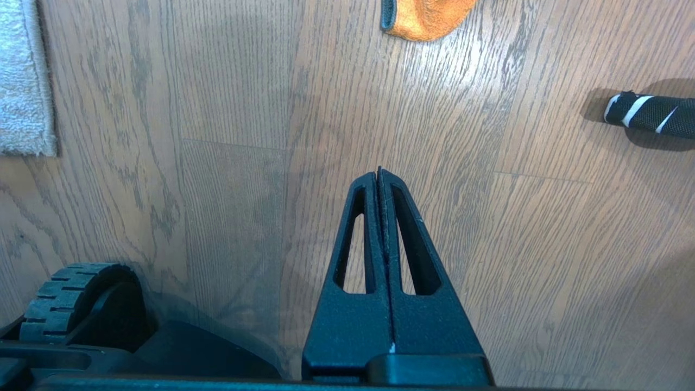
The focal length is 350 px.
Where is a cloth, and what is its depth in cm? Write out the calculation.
Position in the image: (416, 19)
Edges: (381, 20), (462, 20)
Size in pixels = 462 - 381 = 81 px
Physical size ~ 8.2 cm
Distance = focal length * physical size / size in pixels = 350 * 8.2 / 81 = 35.4 cm
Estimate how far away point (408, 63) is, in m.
0.39
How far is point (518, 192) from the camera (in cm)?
44.2
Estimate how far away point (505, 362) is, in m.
0.55
